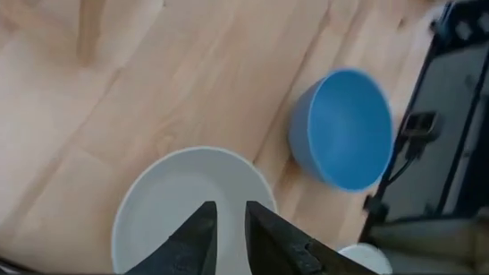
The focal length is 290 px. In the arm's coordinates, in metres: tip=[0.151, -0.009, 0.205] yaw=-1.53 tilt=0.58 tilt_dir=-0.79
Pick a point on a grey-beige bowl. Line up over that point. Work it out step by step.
Grey-beige bowl: at (162, 215)
Going straight down, the gripper lands at: (133, 189)
Error right in the picture ≈ 0.033 m
Error up in the picture ≈ -0.028 m
Picture right, in the arm's axes = (cos(yaw), sin(yaw)) = (cos(-1.53), sin(-1.53)) = (0.041, -0.999)
Picture up, in the arm's axes = (-sin(yaw), cos(yaw)) = (0.999, 0.041)
Move = error right × picture right + error up × picture up = 0.033 × (0.041, -0.999) + (-0.028) × (0.999, 0.041) = (-0.027, -0.034) m
Target = tip + move = (0.151, -0.009) + (-0.027, -0.034) = (0.124, -0.043) m
Length of the move = √((-0.027)² + (-0.034)²) = 0.043 m
Lined up to begin with (within 0.02 m)? 0.043 ≥ 0.02, so no
